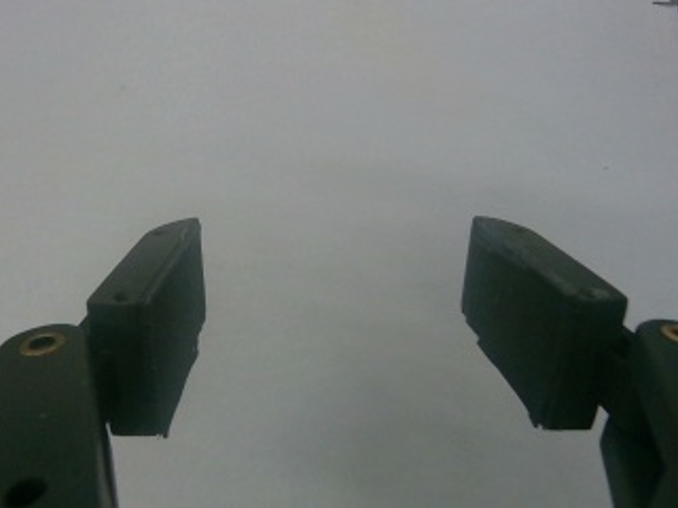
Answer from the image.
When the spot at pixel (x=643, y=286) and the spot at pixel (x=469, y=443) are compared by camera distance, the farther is the spot at pixel (x=643, y=286).
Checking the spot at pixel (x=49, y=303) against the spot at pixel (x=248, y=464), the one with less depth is the spot at pixel (x=248, y=464).
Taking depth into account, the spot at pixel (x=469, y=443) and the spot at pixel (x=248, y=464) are 0.063 m apart.
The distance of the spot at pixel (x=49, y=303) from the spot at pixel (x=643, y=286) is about 0.202 m.
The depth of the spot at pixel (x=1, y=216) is 0.169 m.
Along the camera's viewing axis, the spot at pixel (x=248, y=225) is 0.169 m out.
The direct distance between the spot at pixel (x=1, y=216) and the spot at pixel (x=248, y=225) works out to 0.099 m.
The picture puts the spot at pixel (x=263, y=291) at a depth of 0.156 m.
